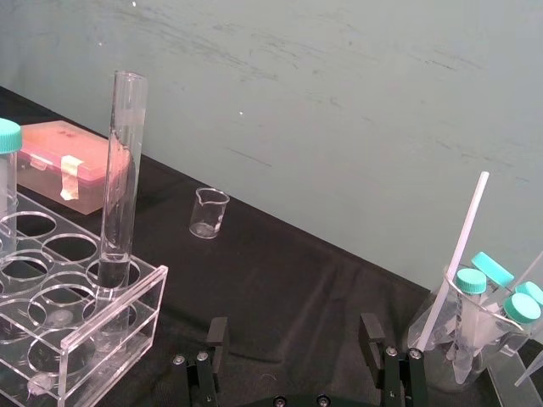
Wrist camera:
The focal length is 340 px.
Tell me the distance between pixel x=68, y=131 and the rack at x=127, y=292. Use centimeters. Answer in JSON. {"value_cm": 28.5}
Which lies at the greater depth: pixel x=500, y=127 or pixel x=483, y=375? Answer in JSON. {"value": "pixel x=500, y=127"}
How far away does the tall test tube at x=119, y=186 sit from the point where this was shot, in centimeters? Answer in JSON. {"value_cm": 19.7}
How much distance lies between pixel x=250, y=235 and the tall test tube at x=119, y=186, point to point, in centimeters? Answer in JSON. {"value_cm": 24.8}
Say which is nearer to the lens: the rack at x=127, y=292 or pixel x=264, y=30. Answer in JSON. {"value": "rack at x=127, y=292"}
Could you estimate how far pixel x=250, y=235 is from the camera, in centimeters? Answer in JSON. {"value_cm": 43.2}
Estimate how far from the lens pixel x=390, y=231 is. Use centimeters. Answer in JSON. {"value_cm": 72.8}
whether pixel x=68, y=131 is farther from the viewer than pixel x=174, y=354
Answer in JSON. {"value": true}
